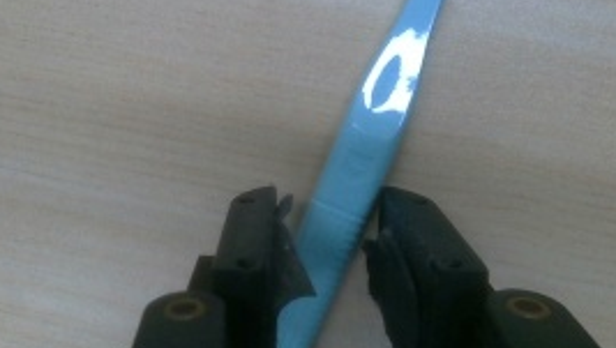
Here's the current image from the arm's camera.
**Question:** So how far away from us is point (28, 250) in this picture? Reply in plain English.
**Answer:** The estimated depth of point (28, 250) from the camera is 127 mm.

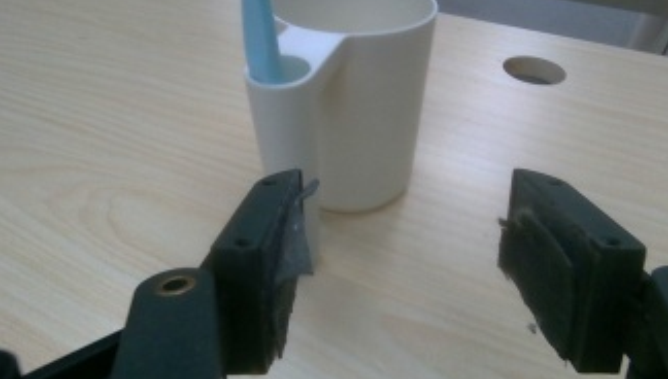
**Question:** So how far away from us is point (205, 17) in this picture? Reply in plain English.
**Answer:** The estimated depth of point (205, 17) from the camera is 423 mm.

